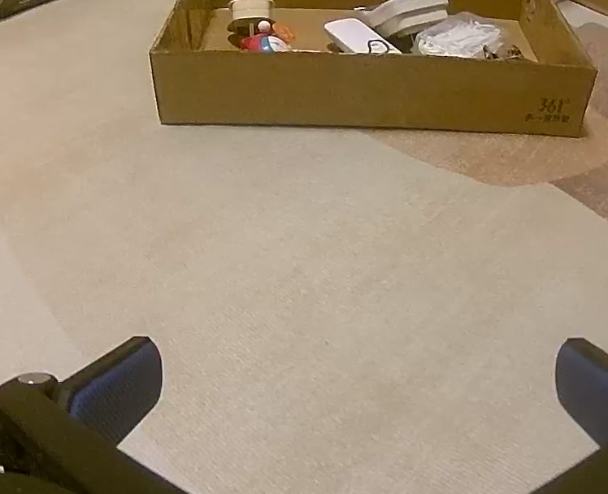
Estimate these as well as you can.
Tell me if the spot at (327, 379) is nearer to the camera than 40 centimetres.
yes

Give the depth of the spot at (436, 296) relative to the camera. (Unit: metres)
0.340 metres

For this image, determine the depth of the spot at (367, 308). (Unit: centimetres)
33.6 centimetres

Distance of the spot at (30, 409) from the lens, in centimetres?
8.6 centimetres

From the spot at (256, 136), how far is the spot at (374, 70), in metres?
0.100 metres

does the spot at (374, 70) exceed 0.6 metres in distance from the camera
no

